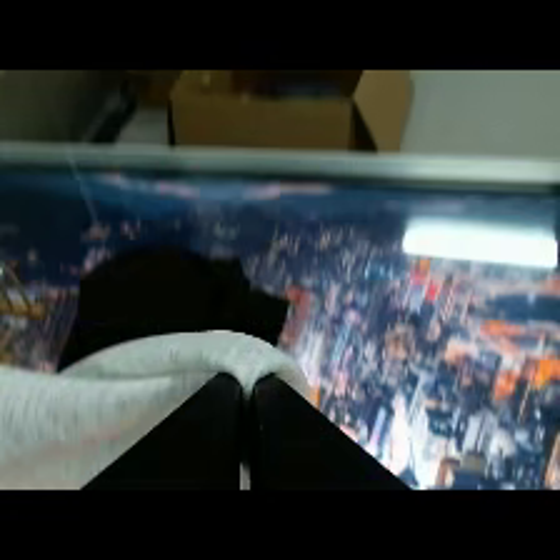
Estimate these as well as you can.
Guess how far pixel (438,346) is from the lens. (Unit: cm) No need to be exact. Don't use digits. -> eighty-eight centimetres
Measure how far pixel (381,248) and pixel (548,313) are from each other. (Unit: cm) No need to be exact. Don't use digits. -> twenty-nine centimetres
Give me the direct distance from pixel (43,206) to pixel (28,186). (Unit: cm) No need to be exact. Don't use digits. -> ten centimetres
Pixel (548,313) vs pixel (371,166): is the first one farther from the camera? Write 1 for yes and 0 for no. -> 0
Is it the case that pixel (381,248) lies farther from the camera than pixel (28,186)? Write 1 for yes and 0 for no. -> 0
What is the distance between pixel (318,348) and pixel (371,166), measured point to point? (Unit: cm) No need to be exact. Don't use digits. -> thirty-nine centimetres
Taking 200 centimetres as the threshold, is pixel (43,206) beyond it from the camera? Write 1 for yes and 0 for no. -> 0
